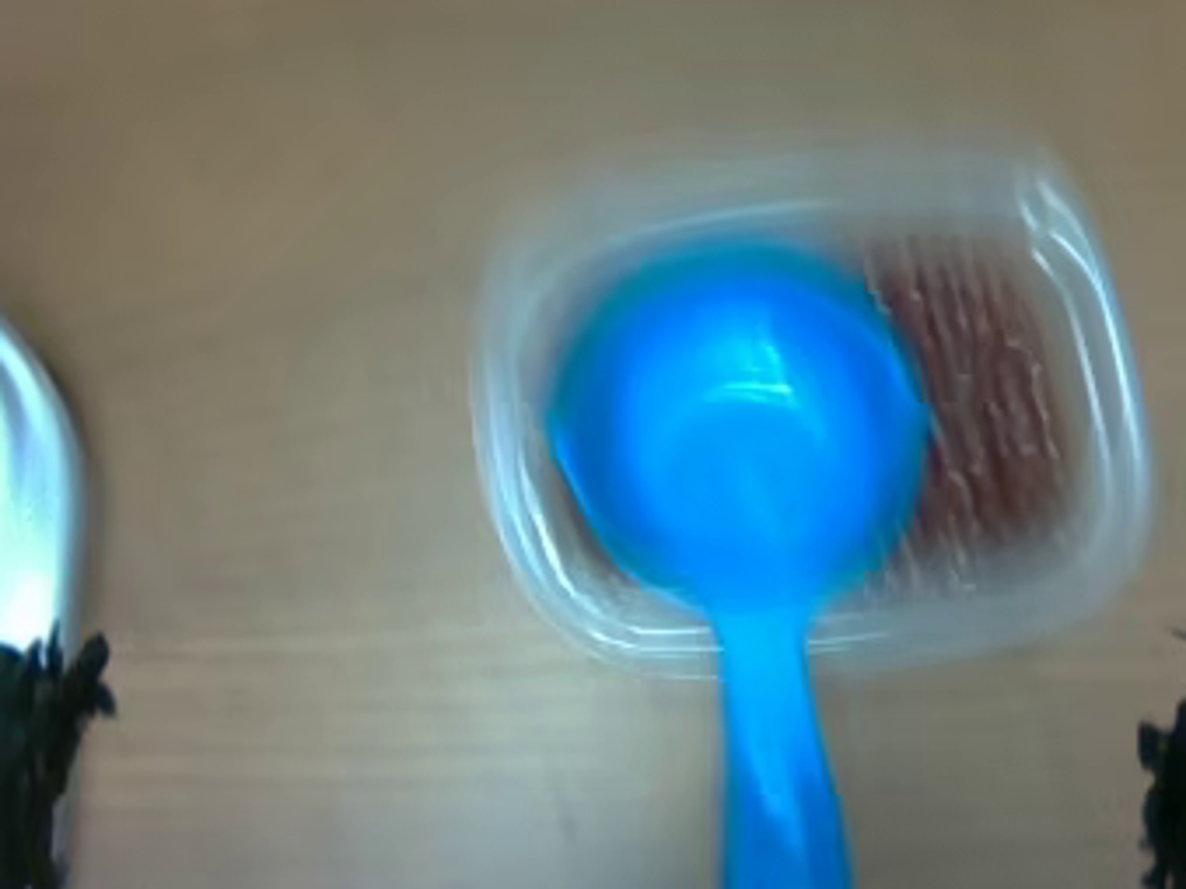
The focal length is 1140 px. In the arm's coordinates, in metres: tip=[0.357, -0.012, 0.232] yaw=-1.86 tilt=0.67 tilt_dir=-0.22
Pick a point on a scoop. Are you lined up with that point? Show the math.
Scoop: pixel (736, 411)
Spot straight below the gripper: (681, 616)
Error right in the picture ≈ 0.016 m
Error up in the picture ≈ 0.056 m
Picture right, in the arm's axes = (cos(yaw), sin(yaw)) = (cos(-1.86), sin(-1.86)) = (-0.285, -0.958)
Picture up, in the arm's axes = (-sin(yaw), cos(yaw)) = (0.958, -0.285)
Move = error right · picture right + error up · picture up = 0.016 · (-0.285, -0.958) + 0.056 · (0.958, -0.285) = (0.049, -0.031) m
Target = tip + move = (0.357, -0.012) + (0.049, -0.031) = (0.406, -0.043) m
Distance to move = √(0.049² + (-0.031)²) = 0.058 m
Lined up (within 0.02 m)? 0.058 ≥ 0.02, so no
